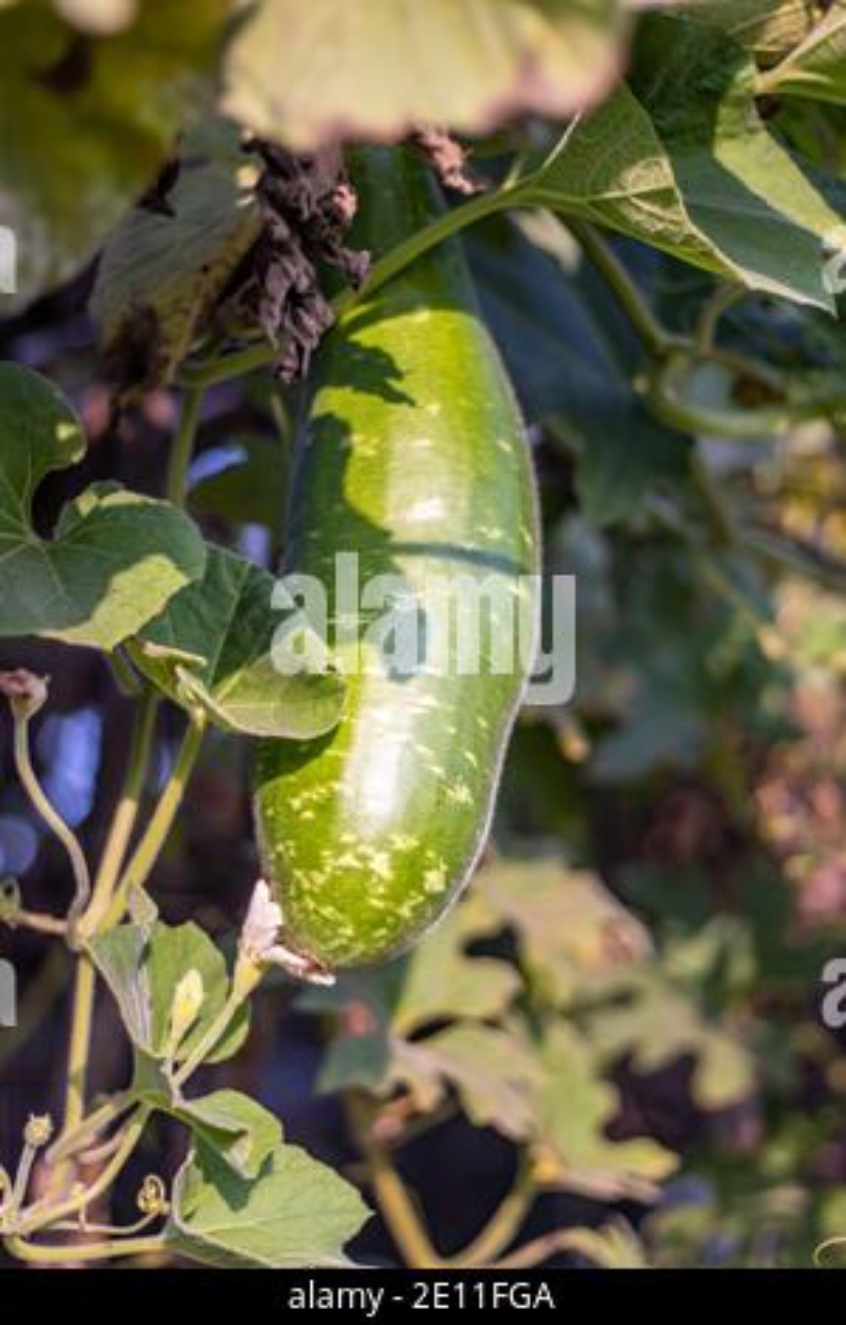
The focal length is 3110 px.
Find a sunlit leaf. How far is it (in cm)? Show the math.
Pixel: (235, 655)
Edge pixels: (173, 601), (320, 734)
Apparent span = sqrt((320 - 173)**2 + (734 - 601)**2) = 198 px
Real span ~ 8.7 cm
Distance = focal length * real span / apparent span = 3110 * 8.7 / 198 = 136.7 cm
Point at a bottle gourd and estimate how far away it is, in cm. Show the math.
Pixel: (427, 534)
Edge pixels: (370, 962), (427, 173)
Apparent span = sqrt((427 - 370)**2 + (962 - 173)**2) = 791 px
Real span ~ 34.8 cm
Distance = focal length * real span / apparent span = 3110 * 34.8 / 791 = 136.8 cm
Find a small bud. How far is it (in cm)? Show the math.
Pixel: (184, 1007)
Edge pixels: (173, 1050), (195, 971)
Apparent span = sqrt((195 - 173)**2 + (1050 - 971)**2) = 82 px
Real span ~ 3.6 cm
Distance = focal length * real span / apparent span = 3110 * 3.6 / 82 = 136.5 cm
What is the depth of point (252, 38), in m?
0.99
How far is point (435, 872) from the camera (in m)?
1.34
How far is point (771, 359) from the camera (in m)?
1.93
